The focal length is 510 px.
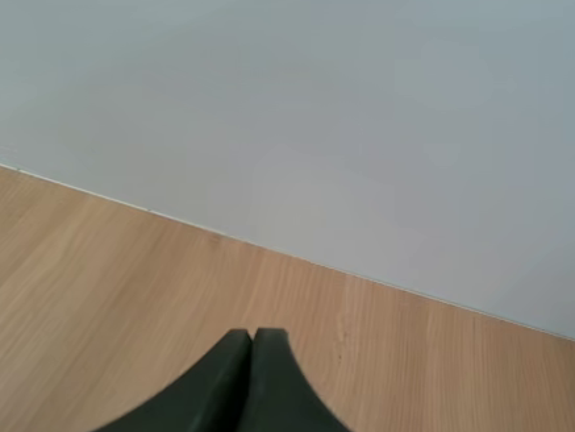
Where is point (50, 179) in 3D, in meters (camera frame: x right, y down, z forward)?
(-0.232, -0.036, 0.511)

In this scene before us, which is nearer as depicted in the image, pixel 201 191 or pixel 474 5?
pixel 474 5

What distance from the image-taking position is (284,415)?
76 mm

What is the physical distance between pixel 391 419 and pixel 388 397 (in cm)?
1.9

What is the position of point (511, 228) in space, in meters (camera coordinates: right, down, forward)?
(0.186, 0.010, 0.413)

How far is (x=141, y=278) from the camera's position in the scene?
0.444 meters

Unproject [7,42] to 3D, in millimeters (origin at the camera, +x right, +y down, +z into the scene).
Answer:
(-226, -140, 418)

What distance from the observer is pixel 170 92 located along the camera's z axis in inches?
16.16

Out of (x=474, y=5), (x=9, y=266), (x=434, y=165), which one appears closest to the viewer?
(x=474, y=5)

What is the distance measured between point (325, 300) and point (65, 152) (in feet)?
0.909

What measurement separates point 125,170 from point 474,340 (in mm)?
355

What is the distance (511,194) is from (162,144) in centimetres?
29.3

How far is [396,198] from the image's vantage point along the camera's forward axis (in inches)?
16.60

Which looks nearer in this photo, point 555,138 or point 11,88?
point 555,138

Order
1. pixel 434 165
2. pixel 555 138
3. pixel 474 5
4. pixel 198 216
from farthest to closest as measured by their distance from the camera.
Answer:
1. pixel 198 216
2. pixel 434 165
3. pixel 555 138
4. pixel 474 5

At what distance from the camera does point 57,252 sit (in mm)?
449

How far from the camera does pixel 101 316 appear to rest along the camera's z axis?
1.343ft

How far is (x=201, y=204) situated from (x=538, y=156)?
11.46 inches

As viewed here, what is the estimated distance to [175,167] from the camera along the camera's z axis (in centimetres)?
46.1

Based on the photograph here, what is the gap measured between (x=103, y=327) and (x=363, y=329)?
0.700 feet

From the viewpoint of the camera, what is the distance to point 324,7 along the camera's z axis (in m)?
0.336

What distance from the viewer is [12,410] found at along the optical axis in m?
0.344

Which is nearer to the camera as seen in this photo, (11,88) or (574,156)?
(574,156)
